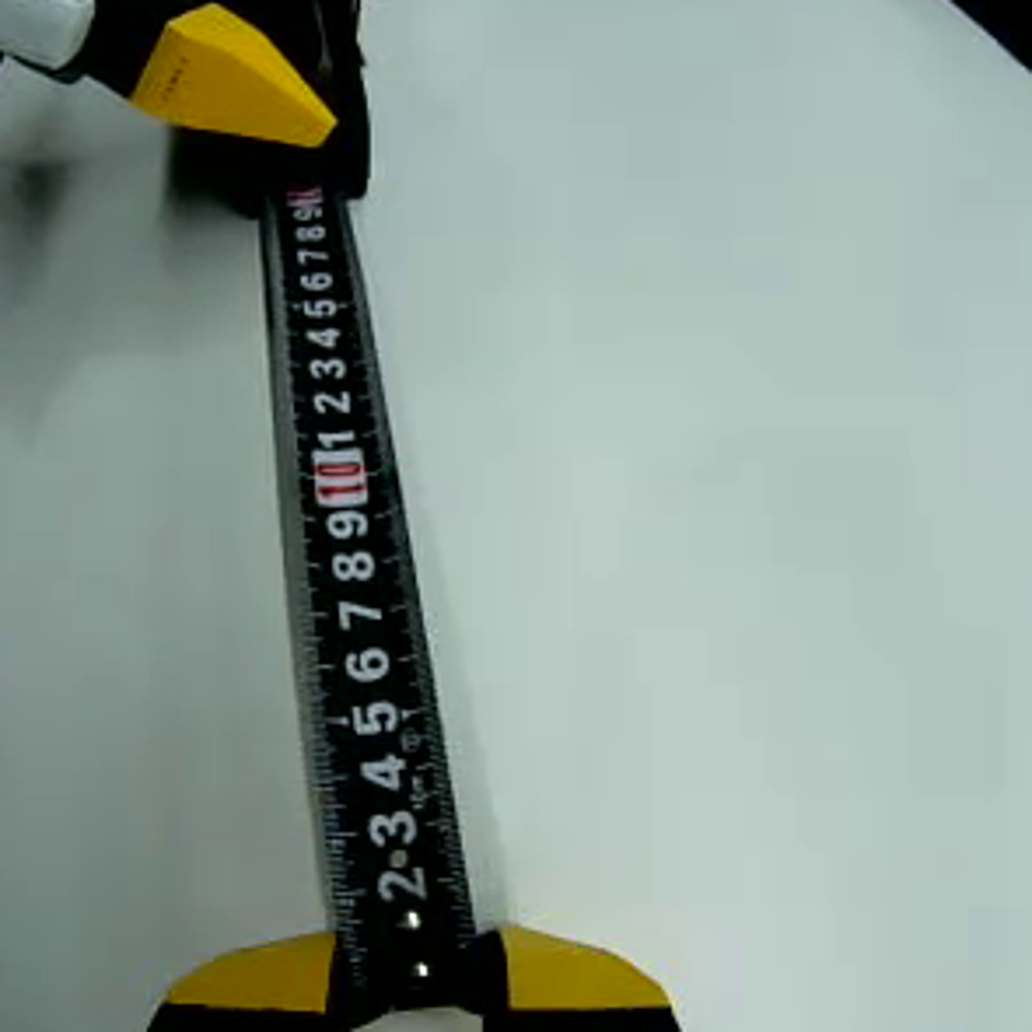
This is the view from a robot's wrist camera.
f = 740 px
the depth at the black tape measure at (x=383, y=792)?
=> Approx. 11.6 cm.
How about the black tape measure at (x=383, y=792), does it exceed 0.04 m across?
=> No.
